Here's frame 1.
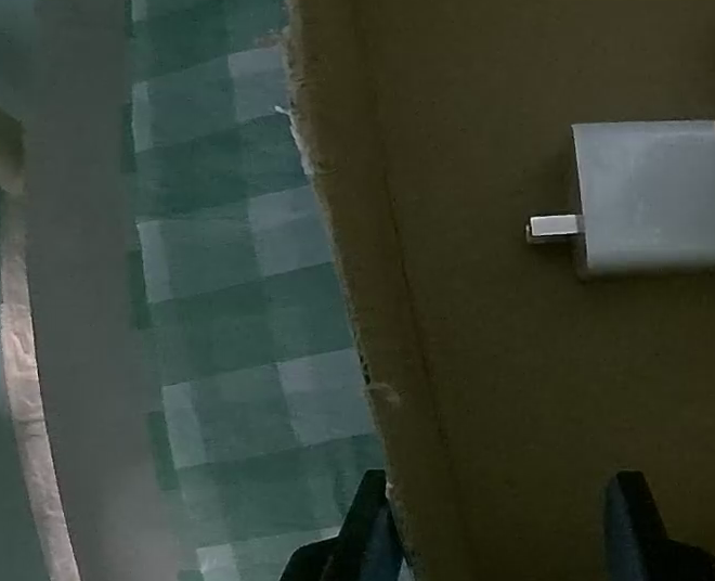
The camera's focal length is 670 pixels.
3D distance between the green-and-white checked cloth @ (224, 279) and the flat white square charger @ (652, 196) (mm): 146
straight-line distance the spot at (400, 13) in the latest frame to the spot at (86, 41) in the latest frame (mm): 135
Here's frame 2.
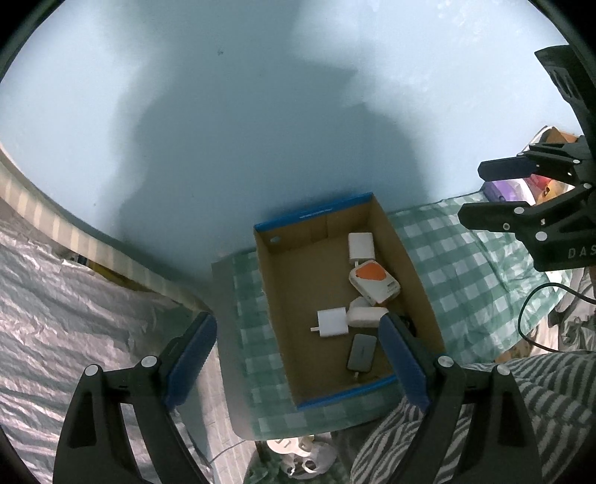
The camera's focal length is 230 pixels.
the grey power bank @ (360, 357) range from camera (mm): 334
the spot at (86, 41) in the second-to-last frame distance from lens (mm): 256
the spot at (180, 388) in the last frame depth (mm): 68
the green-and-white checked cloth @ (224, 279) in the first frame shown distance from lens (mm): 234
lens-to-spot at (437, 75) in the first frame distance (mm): 230
